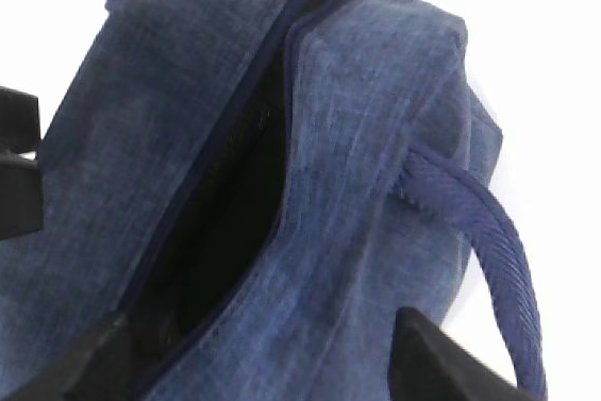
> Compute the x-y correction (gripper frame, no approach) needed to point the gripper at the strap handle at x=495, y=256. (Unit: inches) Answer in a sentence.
The sideways and vertical offset from the gripper's axis to the strap handle at x=495, y=256 is 2.6 in to the right and 0.4 in up.
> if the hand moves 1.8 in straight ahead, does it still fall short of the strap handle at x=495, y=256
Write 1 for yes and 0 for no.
0
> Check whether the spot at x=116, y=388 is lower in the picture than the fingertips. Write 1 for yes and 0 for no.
1.
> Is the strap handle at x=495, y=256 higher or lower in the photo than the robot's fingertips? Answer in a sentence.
The strap handle at x=495, y=256 is higher in the photo.
